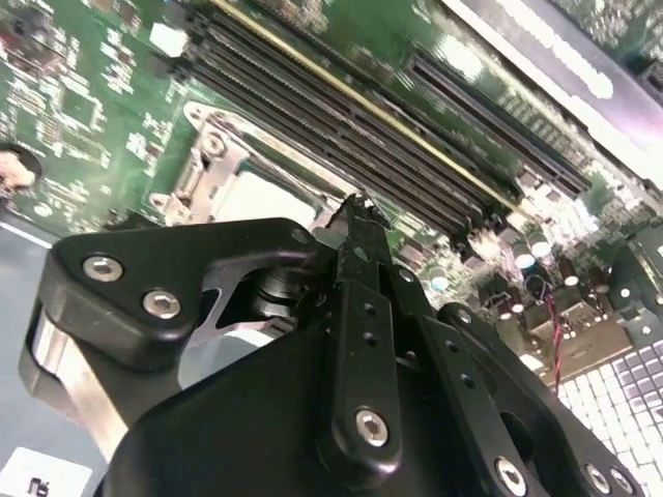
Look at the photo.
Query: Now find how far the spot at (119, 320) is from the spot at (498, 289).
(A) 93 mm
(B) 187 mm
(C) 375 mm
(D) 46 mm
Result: B
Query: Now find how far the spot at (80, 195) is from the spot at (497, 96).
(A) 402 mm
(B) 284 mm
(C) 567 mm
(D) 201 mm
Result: D
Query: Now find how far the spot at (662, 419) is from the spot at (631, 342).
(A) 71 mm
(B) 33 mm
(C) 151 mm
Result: B
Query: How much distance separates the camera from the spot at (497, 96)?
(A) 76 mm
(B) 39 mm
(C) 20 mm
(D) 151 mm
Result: D
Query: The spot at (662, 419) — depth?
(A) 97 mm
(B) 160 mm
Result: B
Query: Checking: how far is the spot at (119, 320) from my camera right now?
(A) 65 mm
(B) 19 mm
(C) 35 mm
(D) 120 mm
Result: A
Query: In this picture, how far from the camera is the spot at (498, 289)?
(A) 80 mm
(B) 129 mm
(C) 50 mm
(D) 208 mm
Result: D
